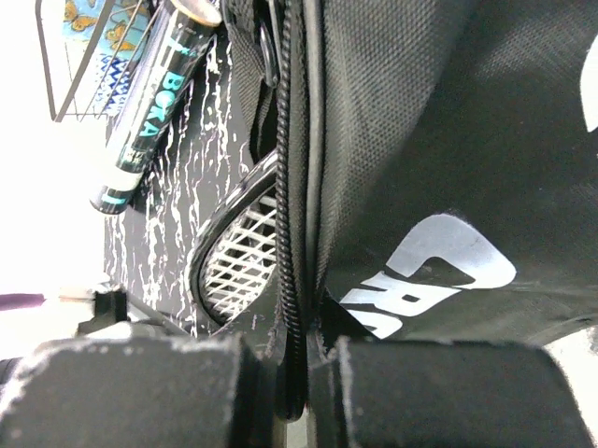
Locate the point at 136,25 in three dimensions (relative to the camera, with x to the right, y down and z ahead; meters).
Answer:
(-0.244, -0.298, 0.532)

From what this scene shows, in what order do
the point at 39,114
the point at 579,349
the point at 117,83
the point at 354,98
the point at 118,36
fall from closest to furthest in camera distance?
the point at 354,98 < the point at 579,349 < the point at 118,36 < the point at 117,83 < the point at 39,114

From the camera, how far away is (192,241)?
530mm

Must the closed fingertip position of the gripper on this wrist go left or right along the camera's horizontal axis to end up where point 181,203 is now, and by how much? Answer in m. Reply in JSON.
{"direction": "left", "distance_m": 0.178}

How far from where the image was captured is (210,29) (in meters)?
0.442

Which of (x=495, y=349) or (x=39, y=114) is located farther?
(x=39, y=114)

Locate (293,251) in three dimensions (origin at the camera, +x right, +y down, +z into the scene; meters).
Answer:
(-0.002, 0.006, 0.090)

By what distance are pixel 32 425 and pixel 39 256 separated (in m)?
0.878

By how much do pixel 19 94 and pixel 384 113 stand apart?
82.4cm

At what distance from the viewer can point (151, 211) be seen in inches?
24.30

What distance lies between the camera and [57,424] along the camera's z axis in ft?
0.097

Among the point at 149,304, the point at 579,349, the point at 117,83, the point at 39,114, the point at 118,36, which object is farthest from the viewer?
the point at 39,114

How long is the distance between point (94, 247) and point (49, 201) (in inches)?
5.30

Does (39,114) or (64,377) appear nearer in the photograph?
(64,377)

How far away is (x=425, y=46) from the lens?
83mm

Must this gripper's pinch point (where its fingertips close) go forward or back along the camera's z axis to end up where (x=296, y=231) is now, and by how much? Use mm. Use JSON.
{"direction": "back", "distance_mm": 60}

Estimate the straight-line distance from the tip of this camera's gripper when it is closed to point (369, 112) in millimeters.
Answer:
80

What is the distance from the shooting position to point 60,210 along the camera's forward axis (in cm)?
74.7

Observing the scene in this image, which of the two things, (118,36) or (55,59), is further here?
(55,59)

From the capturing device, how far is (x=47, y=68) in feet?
2.176

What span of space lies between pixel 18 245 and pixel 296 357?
32.80 inches

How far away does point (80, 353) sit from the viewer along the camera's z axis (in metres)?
0.033

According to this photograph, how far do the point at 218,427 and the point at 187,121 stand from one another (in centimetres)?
54.5

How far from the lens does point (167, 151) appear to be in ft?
1.863

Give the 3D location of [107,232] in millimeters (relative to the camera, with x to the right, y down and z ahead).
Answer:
(-413, 10, 771)

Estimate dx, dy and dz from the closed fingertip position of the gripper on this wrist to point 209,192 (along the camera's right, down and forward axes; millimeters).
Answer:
(-123, -67, 343)

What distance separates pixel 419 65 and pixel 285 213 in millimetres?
46
